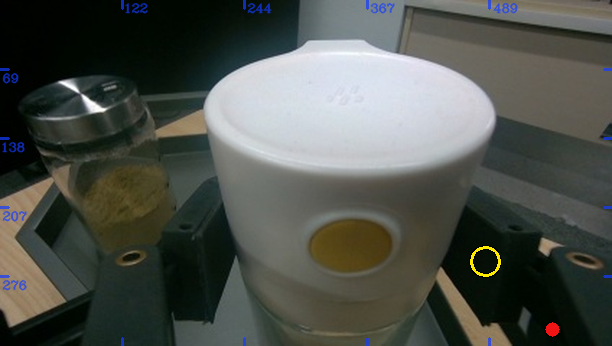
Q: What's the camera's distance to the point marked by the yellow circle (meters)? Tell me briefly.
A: Around 0.069m.
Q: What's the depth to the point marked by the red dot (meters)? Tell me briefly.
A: Its depth is about 0.058m.
